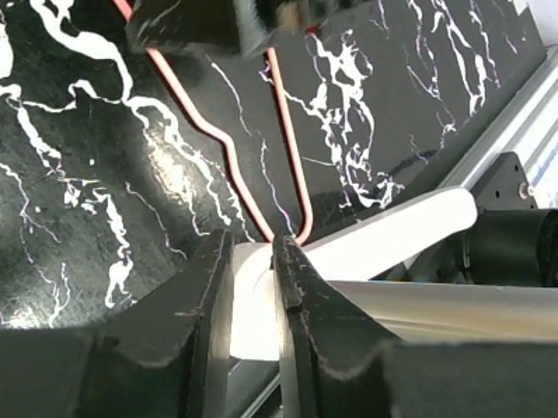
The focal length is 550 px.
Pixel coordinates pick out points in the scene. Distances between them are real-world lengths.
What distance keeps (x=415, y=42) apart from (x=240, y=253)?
0.228m

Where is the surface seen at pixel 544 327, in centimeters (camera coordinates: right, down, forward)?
(7.7, 3.4, 16.3)

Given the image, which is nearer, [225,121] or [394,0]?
[225,121]

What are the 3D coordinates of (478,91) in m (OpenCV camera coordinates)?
(0.165, -0.097, 0.452)

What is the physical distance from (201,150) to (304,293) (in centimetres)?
19.0

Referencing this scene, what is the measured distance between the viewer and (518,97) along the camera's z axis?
1.626 feet

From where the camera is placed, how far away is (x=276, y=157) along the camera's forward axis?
1.021 feet

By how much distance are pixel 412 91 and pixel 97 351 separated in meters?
0.388

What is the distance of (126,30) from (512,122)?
370 millimetres

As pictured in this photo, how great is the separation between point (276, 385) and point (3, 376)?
290 mm

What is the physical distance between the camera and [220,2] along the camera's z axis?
7.81 inches

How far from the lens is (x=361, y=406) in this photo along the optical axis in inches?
1.77

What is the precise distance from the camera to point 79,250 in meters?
0.238

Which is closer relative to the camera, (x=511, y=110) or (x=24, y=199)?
(x=24, y=199)

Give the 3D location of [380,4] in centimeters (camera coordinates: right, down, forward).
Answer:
(7.1, -14.3, 37.7)

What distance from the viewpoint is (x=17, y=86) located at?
0.224 m

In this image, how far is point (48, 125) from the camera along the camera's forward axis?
231 mm

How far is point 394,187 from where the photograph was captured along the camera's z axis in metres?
0.377

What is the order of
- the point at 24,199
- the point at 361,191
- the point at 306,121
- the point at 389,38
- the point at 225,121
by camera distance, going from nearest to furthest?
the point at 24,199, the point at 225,121, the point at 306,121, the point at 361,191, the point at 389,38

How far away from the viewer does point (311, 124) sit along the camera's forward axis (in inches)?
12.99

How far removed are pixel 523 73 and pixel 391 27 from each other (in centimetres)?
19.5

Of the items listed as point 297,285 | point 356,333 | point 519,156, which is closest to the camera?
point 356,333

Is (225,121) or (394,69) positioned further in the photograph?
(394,69)
